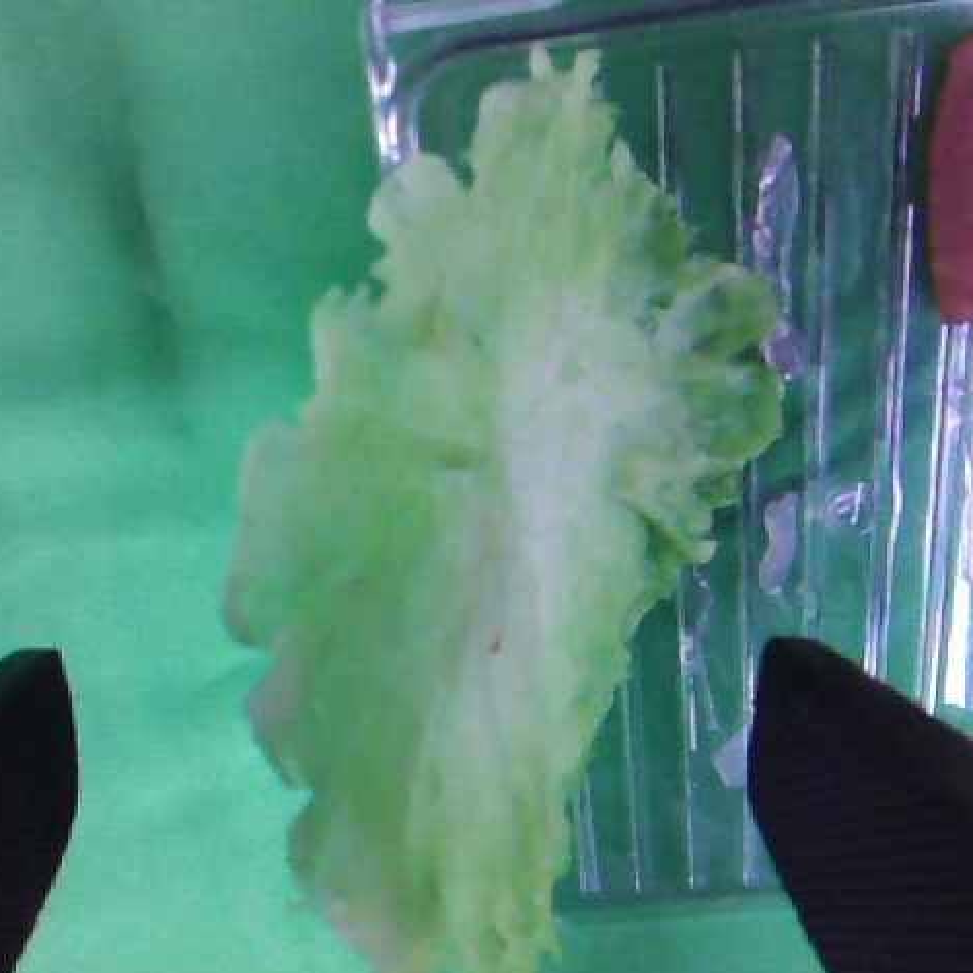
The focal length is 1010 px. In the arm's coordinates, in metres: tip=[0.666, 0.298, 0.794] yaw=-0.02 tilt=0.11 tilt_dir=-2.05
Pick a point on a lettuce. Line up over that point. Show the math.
Lettuce: at (616, 354)
Going straight down, the gripper lands at: (408, 715)
Gap right in the image ≈ 0.031 m
Gap up in the image ≈ 0.025 m
Image right, in the arm's axes = (cos(yaw), sin(yaw)) = (cos(-0.02), sin(-0.02)) = (1.000, -0.020)
Image up, in the arm's axes = (-sin(yaw), cos(yaw)) = (0.020, 1.000)
Move = gap right × image right + gap up × image up = 0.031 × (1.000, -0.020) + 0.025 × (0.020, 1.000) = (0.032, 0.024) m
Target = tip + move = (0.666, 0.298) + (0.032, 0.024) = (0.698, 0.322) m
Distance to move = √(0.032² + 0.024²) = 0.040 m
Lined up to begin with (within 0.02 m)? 0.040 ≥ 0.02, so no
